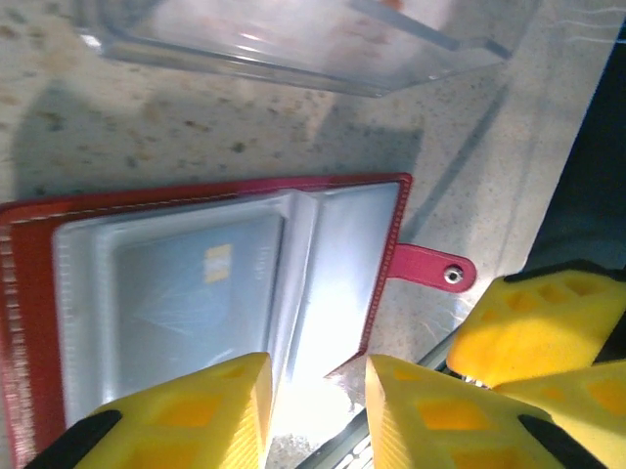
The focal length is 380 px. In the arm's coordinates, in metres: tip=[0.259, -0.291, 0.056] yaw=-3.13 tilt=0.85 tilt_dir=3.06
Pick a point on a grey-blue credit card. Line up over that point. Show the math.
Grey-blue credit card: pixel (182, 293)
Going straight down, the gripper lands at: (225, 305)
Gap right in the picture ≈ -0.012 m
Gap up in the picture ≈ 0.012 m
Picture right, in the arm's axes = (cos(yaw), sin(yaw)) = (cos(-3.13), sin(-3.13)) = (-1.000, -0.012)
Picture up, in the arm's axes = (-sin(yaw), cos(yaw)) = (0.012, -1.000)
Move = gap right × picture right + gap up × picture up = -0.012 × (-1.000, -0.012) + 0.012 × (0.012, -1.000) = (0.012, -0.012) m
New position = tip + move = (0.259, -0.291) + (0.012, -0.012) = (0.271, -0.303) m
Length of the move = √(0.012² + (-0.012)²) = 0.017 m
Lined up already (within 0.02 m)? 0.017 < 0.02, so yes
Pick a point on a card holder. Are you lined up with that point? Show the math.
Card holder: pixel (40, 245)
Going straight down, the gripper lands at: (225, 305)
Gap right in the picture ≈ -0.037 m
Gap up in the picture ≈ 0.037 m
Picture right, in the arm's axes = (cos(yaw), sin(yaw)) = (cos(-3.13), sin(-3.13)) = (-1.000, -0.012)
Picture up, in the arm's axes = (-sin(yaw), cos(yaw)) = (0.012, -1.000)
Move = gap right × picture right + gap up × picture up = -0.037 × (-1.000, -0.012) + 0.037 × (0.012, -1.000) = (0.037, -0.037) m
New position = tip + move = (0.259, -0.291) + (0.037, -0.037) = (0.296, -0.328) m
Length of the move = √(0.037² + (-0.037)²) = 0.052 m
Lined up (within 0.02 m)? 0.052 ≥ 0.02, so no
